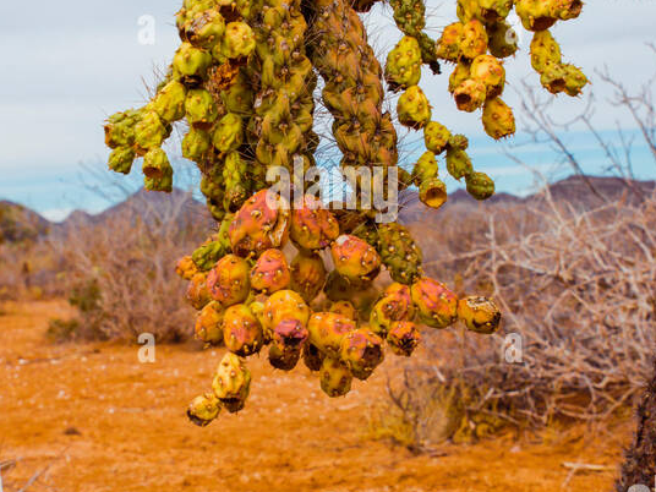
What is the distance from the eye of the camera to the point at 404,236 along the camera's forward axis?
159 centimetres

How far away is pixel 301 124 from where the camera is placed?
154cm

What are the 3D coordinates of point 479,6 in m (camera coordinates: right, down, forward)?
(0.24, -0.38, 1.58)

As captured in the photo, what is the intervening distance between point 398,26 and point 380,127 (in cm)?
31

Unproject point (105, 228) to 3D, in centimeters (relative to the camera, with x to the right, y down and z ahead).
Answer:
(-276, -22, 1224)

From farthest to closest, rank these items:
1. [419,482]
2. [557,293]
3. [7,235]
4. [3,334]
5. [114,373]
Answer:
[7,235] → [3,334] → [114,373] → [557,293] → [419,482]

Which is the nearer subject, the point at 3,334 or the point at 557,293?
the point at 557,293

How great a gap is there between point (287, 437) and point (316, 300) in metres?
5.50

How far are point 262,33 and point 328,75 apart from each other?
0.15m

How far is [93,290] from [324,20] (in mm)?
10081

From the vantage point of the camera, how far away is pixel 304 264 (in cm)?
142

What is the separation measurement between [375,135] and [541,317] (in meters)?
5.53

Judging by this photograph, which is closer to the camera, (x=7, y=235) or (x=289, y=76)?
(x=289, y=76)

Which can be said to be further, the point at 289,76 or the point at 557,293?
the point at 557,293

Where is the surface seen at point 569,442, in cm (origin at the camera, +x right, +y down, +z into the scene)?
(156, 127, 634)

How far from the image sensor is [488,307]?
153cm

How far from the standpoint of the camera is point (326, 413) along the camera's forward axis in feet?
24.8

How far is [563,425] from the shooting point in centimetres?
669

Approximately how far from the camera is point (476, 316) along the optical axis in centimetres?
150

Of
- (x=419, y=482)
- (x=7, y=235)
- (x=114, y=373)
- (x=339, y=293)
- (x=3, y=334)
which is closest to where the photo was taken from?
(x=339, y=293)

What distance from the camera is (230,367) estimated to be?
1.33 m

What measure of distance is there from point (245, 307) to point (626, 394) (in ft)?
18.0

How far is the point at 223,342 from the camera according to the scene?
136 centimetres
